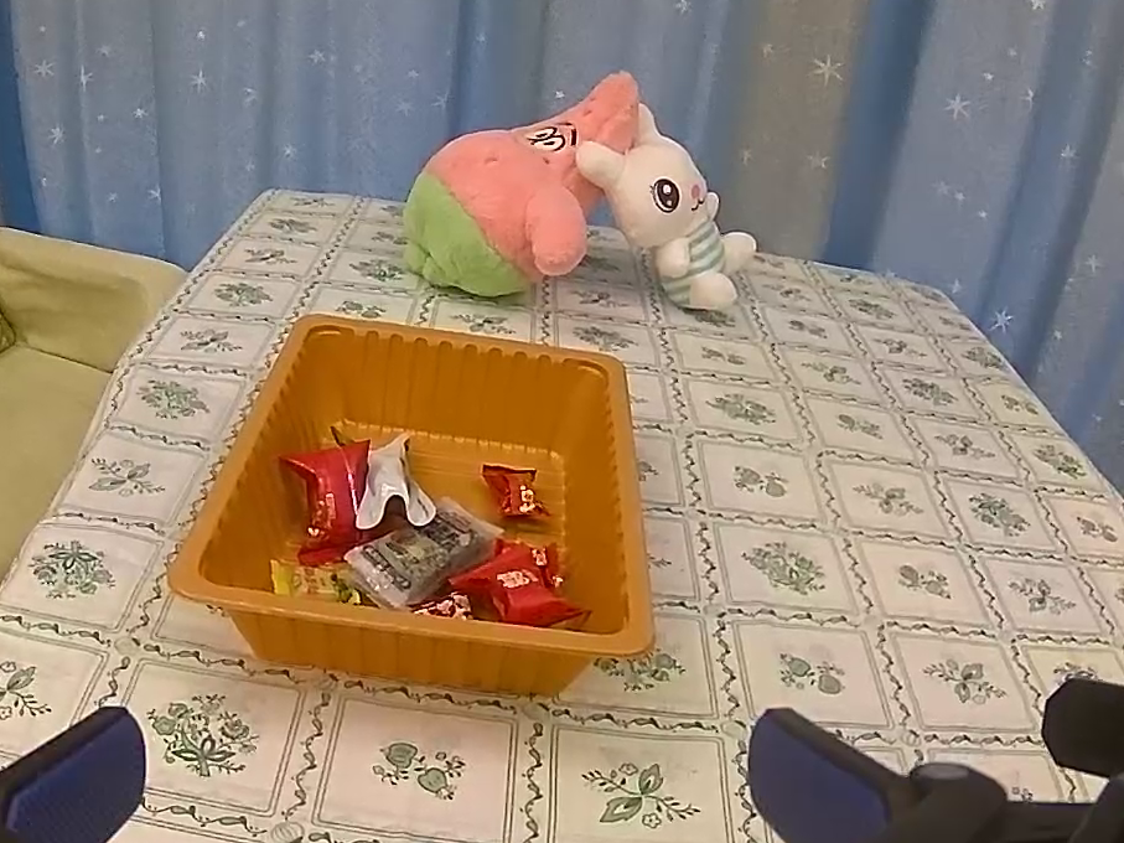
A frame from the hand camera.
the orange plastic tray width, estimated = 8.4 in
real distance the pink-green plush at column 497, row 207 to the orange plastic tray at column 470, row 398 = 8.3 in
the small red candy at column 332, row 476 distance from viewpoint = 19.8 in
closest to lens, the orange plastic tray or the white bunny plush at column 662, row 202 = the orange plastic tray
